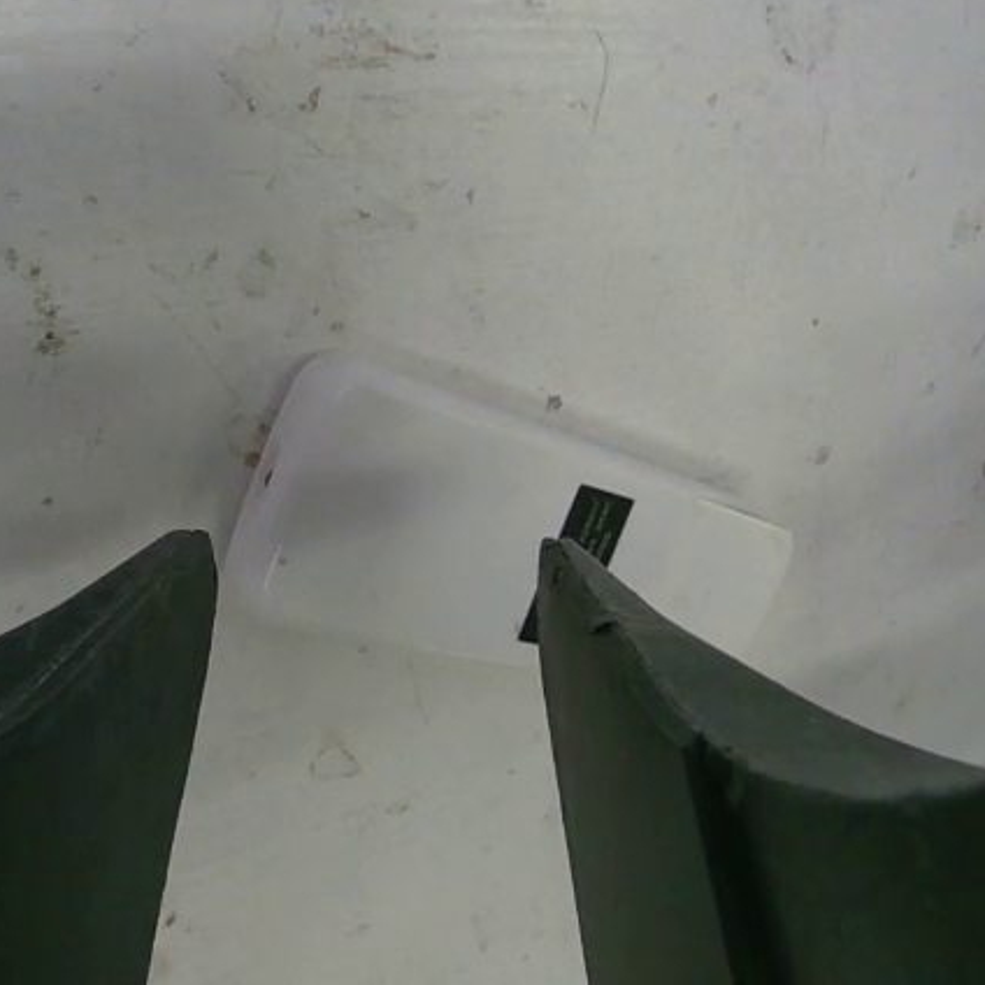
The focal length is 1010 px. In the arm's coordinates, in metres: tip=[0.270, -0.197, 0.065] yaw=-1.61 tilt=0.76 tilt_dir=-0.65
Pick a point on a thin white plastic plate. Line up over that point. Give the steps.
Thin white plastic plate: at (416, 486)
Going straight down, the gripper lands at: (271, 472)
Gap right in the picture ≈ 0.030 m
Gap up in the picture ≈ -0.007 m
Picture right, in the arm's axes = (cos(yaw), sin(yaw)) = (cos(-1.61), sin(-1.61)) = (-0.039, -0.999)
Picture up, in the arm's axes = (-sin(yaw), cos(yaw)) = (0.999, -0.039)
Move = gap right · picture right + gap up · picture up = 0.030 · (-0.039, -0.999) + (-0.007) · (0.999, -0.039) = (-0.008, -0.030) m
New position = tip + move = (0.270, -0.197) + (-0.008, -0.030) = (0.262, -0.227) m
Length of the move = √((-0.008)² + (-0.030)²) = 0.031 m
Lined up before the move (within 0.02 m)? 0.031 ≥ 0.02, so no
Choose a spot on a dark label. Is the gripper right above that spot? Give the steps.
Dark label: at (600, 509)
Going straight down, the gripper lands at: (271, 472)
Gap right in the picture ≈ 0.075 m
Gap up in the picture ≈ -0.018 m
Picture right, in the arm's axes = (cos(yaw), sin(yaw)) = (cos(-1.61), sin(-1.61)) = (-0.039, -0.999)
Picture up, in the arm's axes = (-sin(yaw), cos(yaw)) = (0.999, -0.039)
Move = gap right · picture right + gap up · picture up = 0.075 · (-0.039, -0.999) + (-0.018) · (0.999, -0.039) = (-0.021, -0.074) m
New position = tip + move = (0.270, -0.197) + (-0.021, -0.074) = (0.249, -0.271) m
Length of the move = √((-0.021)² + (-0.074)²) = 0.077 m
Lined up (within 0.02 m)? 0.077 ≥ 0.02, so no
